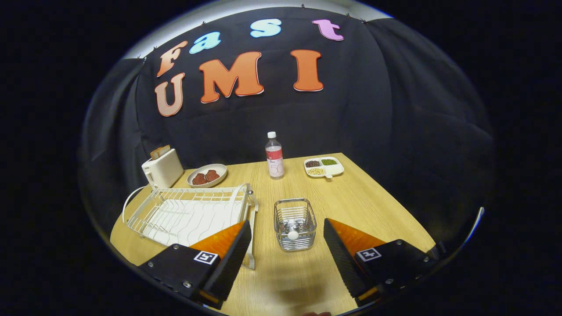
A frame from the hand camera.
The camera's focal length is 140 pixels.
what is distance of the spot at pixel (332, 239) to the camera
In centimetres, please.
10.6cm.

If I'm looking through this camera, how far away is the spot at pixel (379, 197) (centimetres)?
34.6cm.

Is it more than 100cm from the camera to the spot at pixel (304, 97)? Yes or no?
No.

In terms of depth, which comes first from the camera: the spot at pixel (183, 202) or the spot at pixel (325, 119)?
The spot at pixel (183, 202).

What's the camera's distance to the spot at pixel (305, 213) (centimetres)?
29.3cm.

